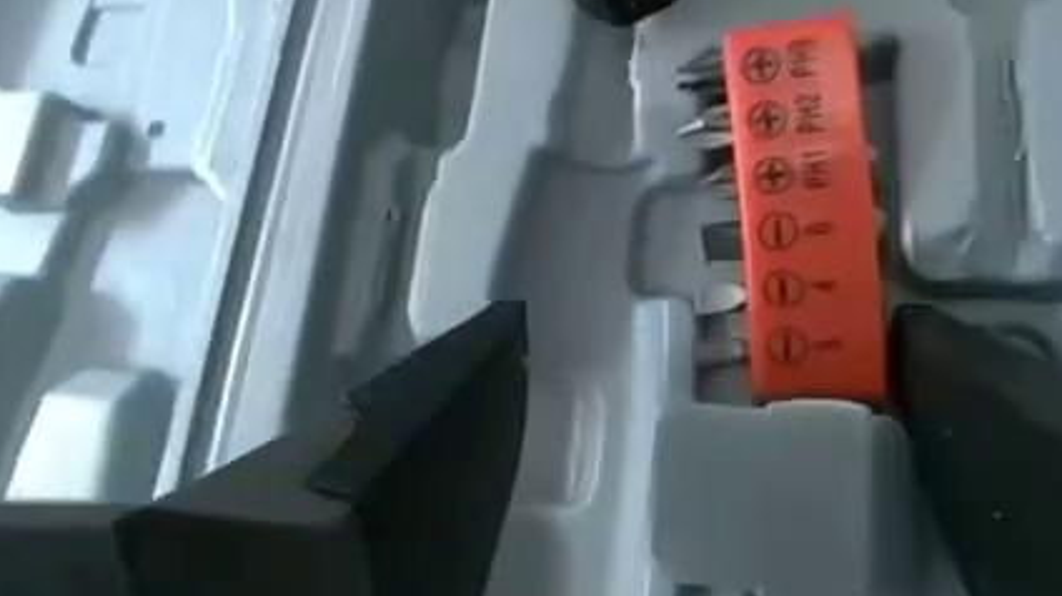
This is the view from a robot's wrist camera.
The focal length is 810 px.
how wide the red bit holder is, in centimetres? Return JSON. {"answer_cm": 1.7}
What's the span of the red bit holder along its longest direction, in centimetres? Return JSON. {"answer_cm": 5.0}
What is the direct line distance between the case at (128, 191) and the red bit holder at (802, 204), in centimetres? Return JSON. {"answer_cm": 13.8}
